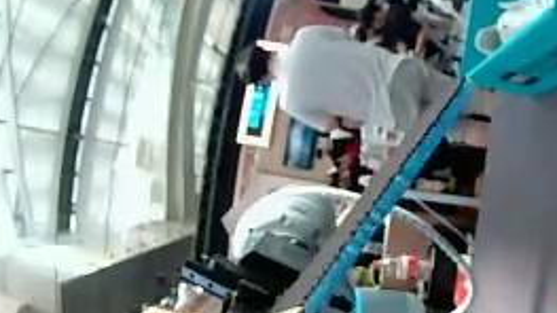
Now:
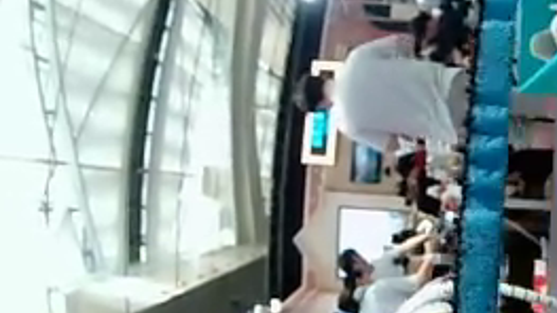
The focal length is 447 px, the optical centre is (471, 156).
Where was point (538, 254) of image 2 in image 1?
[464, 250]
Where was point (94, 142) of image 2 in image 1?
[34, 103]
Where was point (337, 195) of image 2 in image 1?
[269, 178]
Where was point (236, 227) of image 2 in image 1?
[166, 202]
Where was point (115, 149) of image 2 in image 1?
[54, 111]
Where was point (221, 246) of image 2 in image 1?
[150, 220]
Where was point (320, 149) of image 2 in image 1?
[256, 130]
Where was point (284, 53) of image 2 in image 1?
[231, 30]
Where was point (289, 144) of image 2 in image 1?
[226, 122]
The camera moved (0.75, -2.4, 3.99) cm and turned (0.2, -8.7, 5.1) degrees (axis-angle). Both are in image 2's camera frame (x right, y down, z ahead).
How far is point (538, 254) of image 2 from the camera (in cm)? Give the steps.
Same point in image 1: (464, 250)
Lens distortion: small
Without the rotation = (464, 250) rotated by (-0.2, 8.7, -5.1) degrees = (541, 250)
Shift in y = 250 - 254 = -4 px, too small to triangulate
Estimated depth ≈ 254.4 cm
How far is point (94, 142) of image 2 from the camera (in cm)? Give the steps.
Same point in image 1: (34, 103)
Lens distortion: too large to triangulate
Estimated depth ≈ 431.0 cm
